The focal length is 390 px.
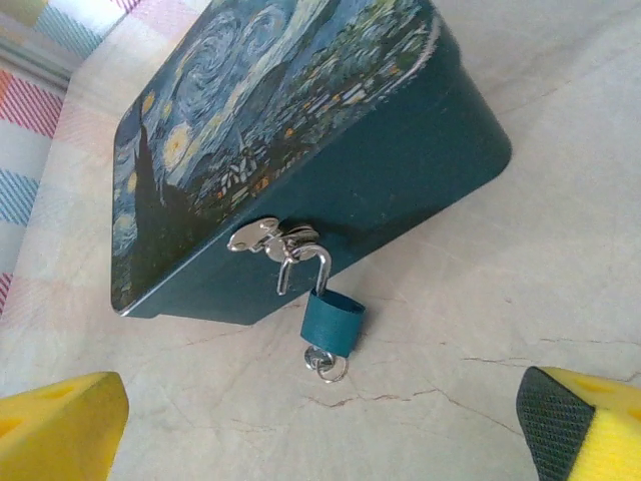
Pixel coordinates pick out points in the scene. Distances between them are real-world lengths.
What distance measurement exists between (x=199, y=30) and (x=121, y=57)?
43.0 cm

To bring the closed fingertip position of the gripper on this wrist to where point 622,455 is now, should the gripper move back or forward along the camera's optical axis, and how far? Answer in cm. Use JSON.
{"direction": "back", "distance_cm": 2.9}

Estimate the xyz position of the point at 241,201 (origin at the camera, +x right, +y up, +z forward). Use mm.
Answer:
(-25, 13, 133)

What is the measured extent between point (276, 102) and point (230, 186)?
0.033 metres

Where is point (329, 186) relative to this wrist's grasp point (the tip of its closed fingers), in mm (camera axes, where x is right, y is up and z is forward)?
(3, 53, 39)

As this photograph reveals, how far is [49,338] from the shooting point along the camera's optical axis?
43.6cm

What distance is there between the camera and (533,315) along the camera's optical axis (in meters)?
0.134

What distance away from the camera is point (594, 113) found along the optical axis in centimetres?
13.8

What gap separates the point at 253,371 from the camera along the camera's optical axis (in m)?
0.215

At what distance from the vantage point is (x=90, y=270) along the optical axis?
1.336ft

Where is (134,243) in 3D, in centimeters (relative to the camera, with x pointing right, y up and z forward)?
(-8.3, -0.1, 17.9)

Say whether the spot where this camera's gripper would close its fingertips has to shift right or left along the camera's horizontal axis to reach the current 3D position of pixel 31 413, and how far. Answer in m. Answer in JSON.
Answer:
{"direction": "left", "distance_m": 0.053}

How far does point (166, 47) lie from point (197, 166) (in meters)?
0.349

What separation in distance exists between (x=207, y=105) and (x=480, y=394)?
0.155 meters

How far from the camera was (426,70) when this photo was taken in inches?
3.96

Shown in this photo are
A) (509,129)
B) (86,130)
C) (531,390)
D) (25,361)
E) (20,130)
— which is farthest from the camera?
(20,130)

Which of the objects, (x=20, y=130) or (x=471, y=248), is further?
(x=20, y=130)

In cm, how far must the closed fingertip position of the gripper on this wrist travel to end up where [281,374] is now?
11.5

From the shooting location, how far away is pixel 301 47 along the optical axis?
0.132 meters

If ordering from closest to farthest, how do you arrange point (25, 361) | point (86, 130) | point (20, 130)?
point (25, 361) → point (86, 130) → point (20, 130)

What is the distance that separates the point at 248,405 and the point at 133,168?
13.8 cm

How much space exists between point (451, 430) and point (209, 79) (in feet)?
0.561

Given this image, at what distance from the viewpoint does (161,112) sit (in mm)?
196

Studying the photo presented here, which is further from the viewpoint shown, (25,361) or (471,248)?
(25,361)

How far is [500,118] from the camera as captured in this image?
16.0cm

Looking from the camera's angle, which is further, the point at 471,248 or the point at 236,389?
the point at 236,389

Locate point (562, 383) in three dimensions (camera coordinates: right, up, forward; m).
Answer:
(0.050, -0.029, 0.079)
